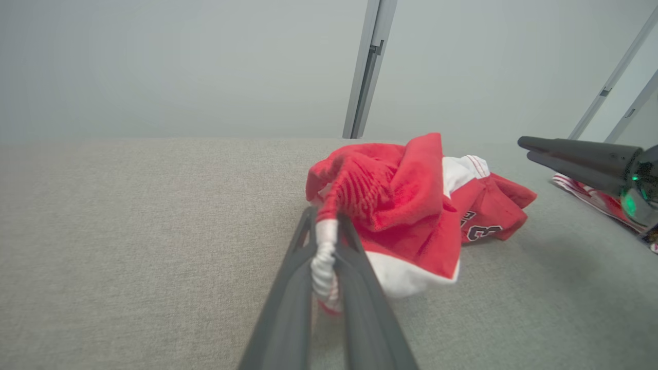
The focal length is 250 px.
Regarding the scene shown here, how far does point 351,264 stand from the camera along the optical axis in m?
0.07

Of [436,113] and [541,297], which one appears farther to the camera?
[436,113]

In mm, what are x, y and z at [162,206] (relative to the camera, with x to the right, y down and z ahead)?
(-153, 9, 229)

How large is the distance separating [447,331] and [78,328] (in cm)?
23.4

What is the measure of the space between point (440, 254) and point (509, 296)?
12.8 centimetres

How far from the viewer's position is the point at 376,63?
669mm

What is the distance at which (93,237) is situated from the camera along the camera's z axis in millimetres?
192

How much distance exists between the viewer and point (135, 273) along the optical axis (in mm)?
173

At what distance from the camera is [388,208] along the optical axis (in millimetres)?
107

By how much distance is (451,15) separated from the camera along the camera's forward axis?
64.6 cm

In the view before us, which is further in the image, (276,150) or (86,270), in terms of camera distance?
(276,150)

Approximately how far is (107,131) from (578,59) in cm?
143.8

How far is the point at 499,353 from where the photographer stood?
0.17 meters

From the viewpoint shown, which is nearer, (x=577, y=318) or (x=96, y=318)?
(x=96, y=318)

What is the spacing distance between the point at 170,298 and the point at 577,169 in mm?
316

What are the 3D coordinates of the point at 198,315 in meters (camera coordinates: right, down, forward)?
(-0.082, 0.076, 0.157)

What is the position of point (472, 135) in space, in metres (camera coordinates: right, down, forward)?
(0.511, -0.216, 0.895)

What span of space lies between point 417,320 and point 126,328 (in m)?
0.19

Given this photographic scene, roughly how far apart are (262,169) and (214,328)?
18.9 centimetres

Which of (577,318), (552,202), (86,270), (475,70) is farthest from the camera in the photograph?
(475,70)

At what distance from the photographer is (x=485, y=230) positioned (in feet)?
0.75

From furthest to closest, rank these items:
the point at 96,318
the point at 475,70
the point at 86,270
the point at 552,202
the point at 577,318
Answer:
the point at 475,70 → the point at 552,202 → the point at 577,318 → the point at 86,270 → the point at 96,318

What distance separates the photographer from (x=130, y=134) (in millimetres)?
579
